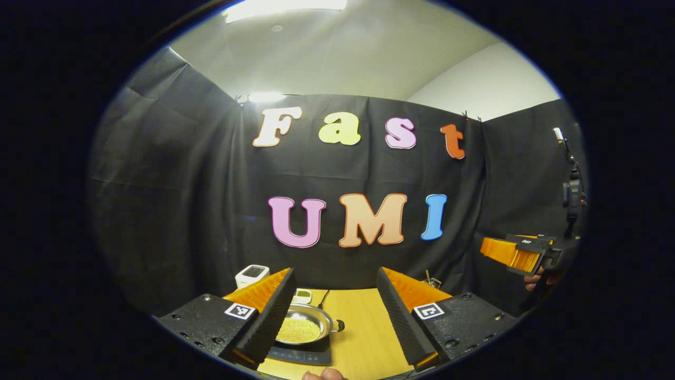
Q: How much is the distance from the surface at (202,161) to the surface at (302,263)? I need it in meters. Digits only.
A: 0.843
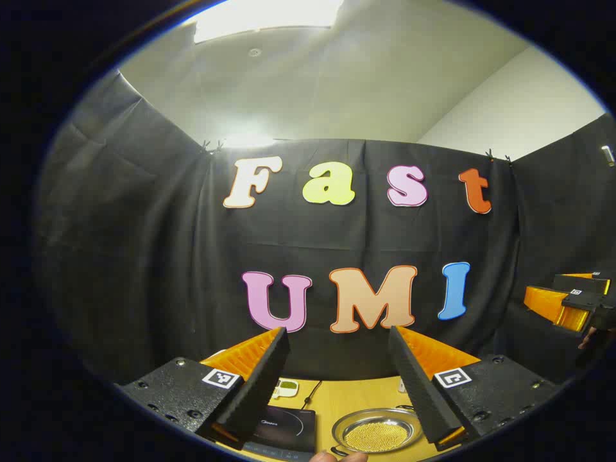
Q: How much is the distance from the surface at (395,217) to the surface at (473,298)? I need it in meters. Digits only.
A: 0.555
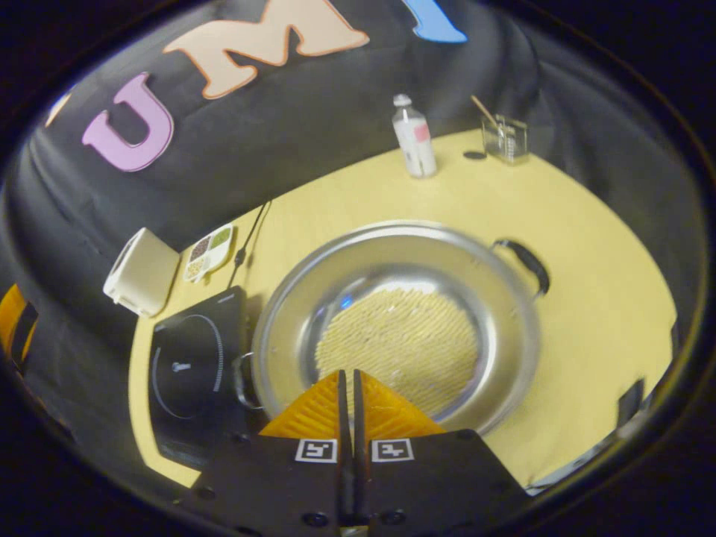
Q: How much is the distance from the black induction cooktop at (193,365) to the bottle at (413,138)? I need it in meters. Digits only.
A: 0.541
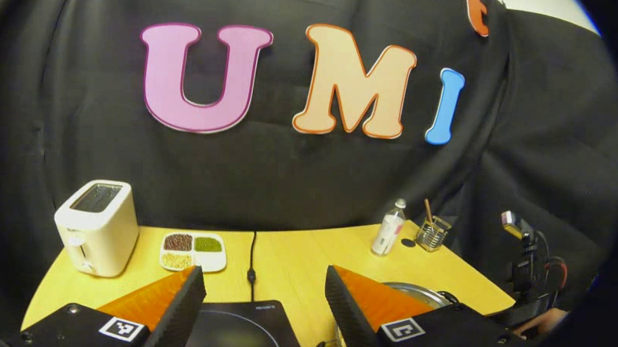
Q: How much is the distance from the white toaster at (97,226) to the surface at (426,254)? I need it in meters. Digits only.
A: 0.858
